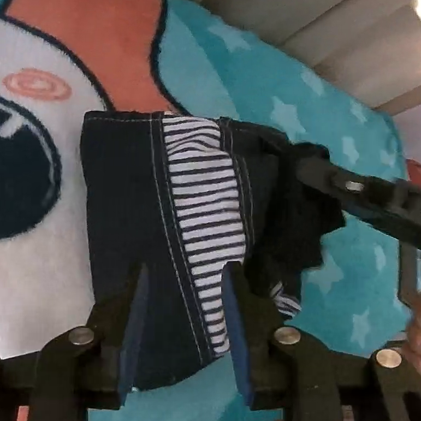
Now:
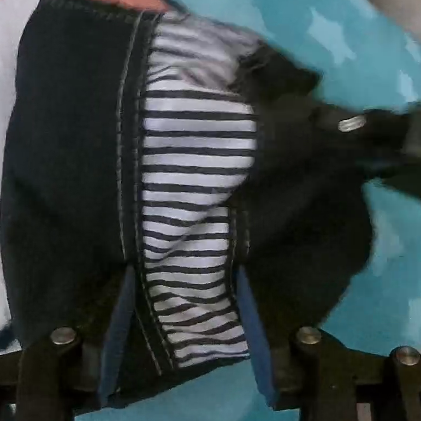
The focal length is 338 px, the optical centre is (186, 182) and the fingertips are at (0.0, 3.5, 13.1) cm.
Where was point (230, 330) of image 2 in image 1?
[221, 335]
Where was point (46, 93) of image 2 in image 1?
[106, 182]
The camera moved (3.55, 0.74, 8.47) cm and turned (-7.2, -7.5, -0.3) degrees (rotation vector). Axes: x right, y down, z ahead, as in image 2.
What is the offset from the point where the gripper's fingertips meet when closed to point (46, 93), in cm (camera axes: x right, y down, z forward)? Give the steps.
In image 1: (106, 182)
Lens distortion: too large to triangulate
Depth by eye ≈ 11.3 cm
Right of the camera ≈ -5.1 cm
Down from the camera ≈ -3.3 cm
Offset = (right, down, depth) - fingertips = (-5.1, -3.3, 11.3) - (0.0, 3.5, 13.1) = (-5.1, -6.8, -1.8) cm
Would the fingertips close on that exact spot? no
